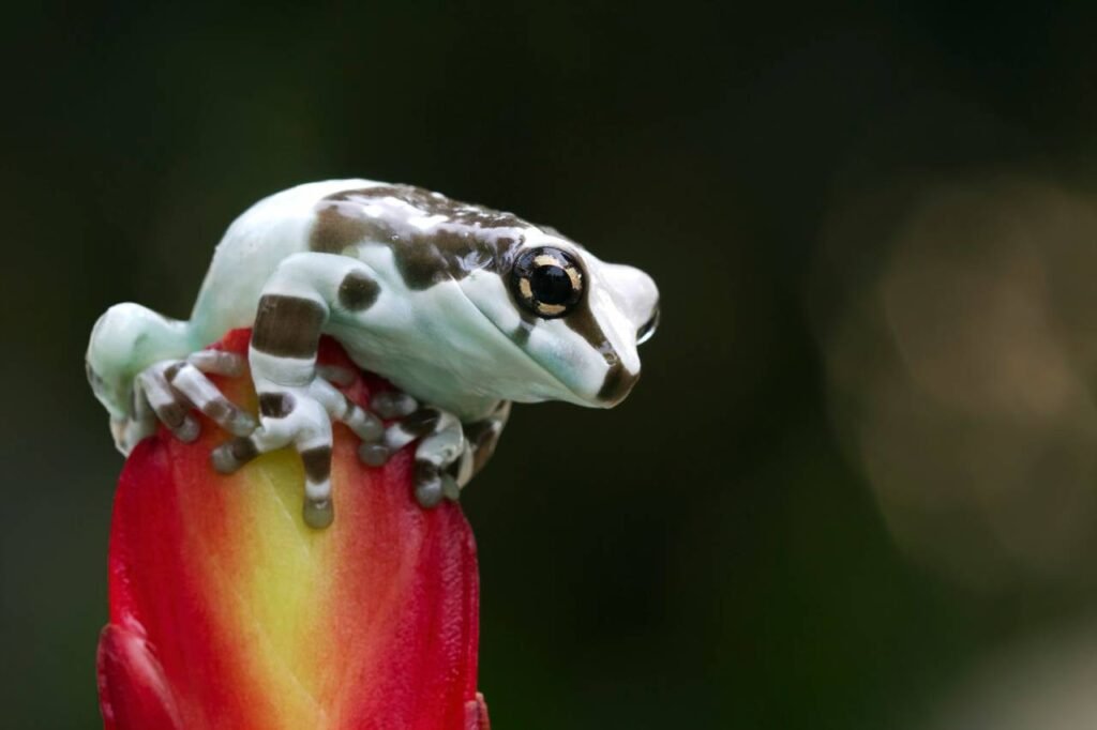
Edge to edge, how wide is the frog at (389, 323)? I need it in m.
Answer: approximately 0.026 m
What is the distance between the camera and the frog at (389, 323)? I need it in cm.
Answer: approximately 15.3 cm
